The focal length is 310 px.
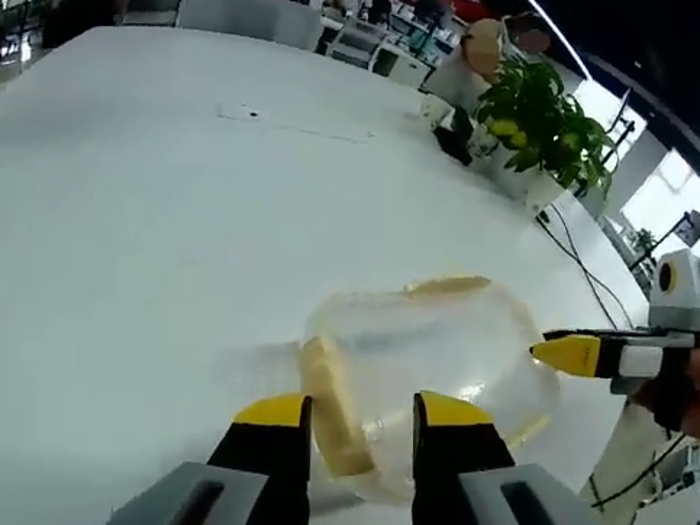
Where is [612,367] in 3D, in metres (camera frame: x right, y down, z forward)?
(0.169, 0.070, 0.135)

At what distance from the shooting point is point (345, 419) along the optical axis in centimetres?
11.1

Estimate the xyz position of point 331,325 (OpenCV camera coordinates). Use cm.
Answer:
(-1.4, 4.6, 21.9)

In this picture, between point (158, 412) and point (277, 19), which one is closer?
point (158, 412)

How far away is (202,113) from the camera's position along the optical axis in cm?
33.0

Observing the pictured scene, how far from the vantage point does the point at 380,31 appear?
97.20 inches

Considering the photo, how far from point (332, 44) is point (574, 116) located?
284.6 cm

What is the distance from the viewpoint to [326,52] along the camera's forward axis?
256.5 cm

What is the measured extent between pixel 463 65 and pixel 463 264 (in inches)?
51.12

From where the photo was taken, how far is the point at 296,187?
1.018 ft

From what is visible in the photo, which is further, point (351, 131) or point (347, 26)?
point (347, 26)

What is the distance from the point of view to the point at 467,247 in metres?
0.39

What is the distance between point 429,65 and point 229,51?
10.977 ft

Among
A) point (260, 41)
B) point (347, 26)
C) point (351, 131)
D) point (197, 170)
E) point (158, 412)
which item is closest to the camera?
point (158, 412)

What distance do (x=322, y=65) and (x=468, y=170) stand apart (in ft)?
1.61

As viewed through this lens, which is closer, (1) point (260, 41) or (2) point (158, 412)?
(2) point (158, 412)

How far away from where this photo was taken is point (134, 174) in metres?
0.22

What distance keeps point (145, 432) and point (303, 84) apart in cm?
61.7

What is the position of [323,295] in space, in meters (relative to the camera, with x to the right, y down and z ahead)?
(-0.020, 0.025, 0.238)

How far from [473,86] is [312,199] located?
128.1 cm

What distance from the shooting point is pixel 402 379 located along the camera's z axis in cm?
21.2

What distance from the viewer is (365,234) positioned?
310 mm

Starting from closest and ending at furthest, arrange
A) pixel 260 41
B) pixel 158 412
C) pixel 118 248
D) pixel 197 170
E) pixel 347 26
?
pixel 158 412 < pixel 118 248 < pixel 197 170 < pixel 260 41 < pixel 347 26
